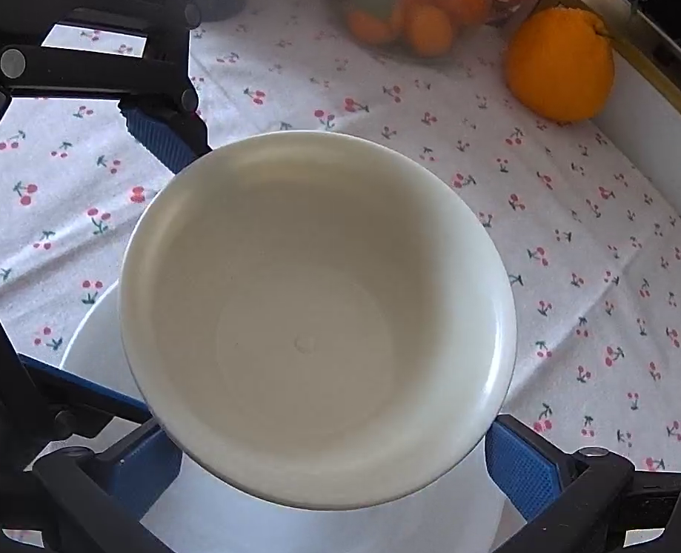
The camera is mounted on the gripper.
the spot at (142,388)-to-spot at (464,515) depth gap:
11 cm
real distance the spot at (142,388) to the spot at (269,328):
5 cm
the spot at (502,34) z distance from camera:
48 cm
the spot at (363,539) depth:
22 cm
